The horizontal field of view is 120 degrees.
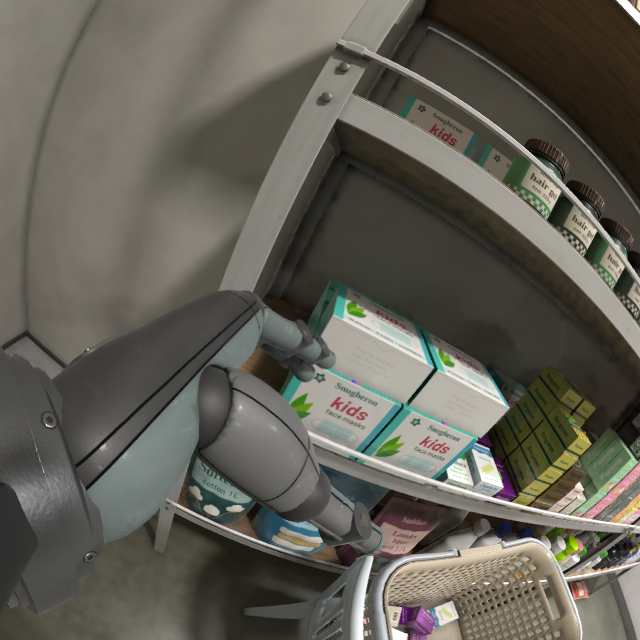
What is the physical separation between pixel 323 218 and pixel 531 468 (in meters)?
0.700

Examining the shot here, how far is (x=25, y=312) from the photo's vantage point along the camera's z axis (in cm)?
96.6

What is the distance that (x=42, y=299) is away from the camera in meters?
0.916

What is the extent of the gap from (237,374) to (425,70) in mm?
786

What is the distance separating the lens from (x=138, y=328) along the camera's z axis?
0.278 ft

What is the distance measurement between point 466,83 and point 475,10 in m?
0.200

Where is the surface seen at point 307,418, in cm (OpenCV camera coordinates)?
(-1.6, 13.0, 39.0)

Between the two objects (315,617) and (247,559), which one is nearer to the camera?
(315,617)

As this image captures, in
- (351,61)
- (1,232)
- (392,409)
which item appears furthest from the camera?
(1,232)

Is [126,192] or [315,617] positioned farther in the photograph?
[126,192]

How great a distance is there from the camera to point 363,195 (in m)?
0.665

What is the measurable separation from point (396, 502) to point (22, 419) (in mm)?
662

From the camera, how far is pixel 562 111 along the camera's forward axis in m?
0.468

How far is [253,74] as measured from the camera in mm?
566

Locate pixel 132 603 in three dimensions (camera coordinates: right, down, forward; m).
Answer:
(-0.581, 0.878, 0.524)

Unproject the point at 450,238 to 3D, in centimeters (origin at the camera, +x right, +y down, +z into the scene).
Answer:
(31.5, -19.7, 67.6)

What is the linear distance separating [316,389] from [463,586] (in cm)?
75.8

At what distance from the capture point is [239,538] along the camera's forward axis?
0.562m

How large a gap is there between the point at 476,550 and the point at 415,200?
0.776m

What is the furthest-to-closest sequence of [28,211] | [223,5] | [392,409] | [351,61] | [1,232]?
[28,211] > [1,232] > [223,5] > [392,409] > [351,61]

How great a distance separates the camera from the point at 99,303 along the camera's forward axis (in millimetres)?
877

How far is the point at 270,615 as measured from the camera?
1.936ft

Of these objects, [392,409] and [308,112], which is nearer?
[308,112]
